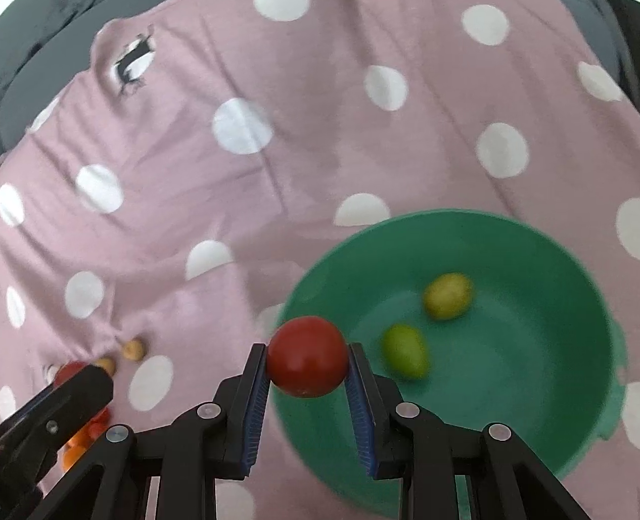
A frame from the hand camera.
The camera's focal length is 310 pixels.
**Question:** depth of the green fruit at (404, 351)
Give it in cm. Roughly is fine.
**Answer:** Approximately 20 centimeters.

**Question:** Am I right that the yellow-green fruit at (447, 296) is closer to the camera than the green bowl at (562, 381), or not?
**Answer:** No

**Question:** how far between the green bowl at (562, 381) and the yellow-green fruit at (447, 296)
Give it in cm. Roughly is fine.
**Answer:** About 11 centimeters apart.

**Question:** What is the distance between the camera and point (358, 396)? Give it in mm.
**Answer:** Close to 89 millimeters.

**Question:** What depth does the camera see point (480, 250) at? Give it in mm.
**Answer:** 225 millimeters, roughly.

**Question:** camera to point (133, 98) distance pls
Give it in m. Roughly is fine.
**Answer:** I'd estimate 0.29 meters.

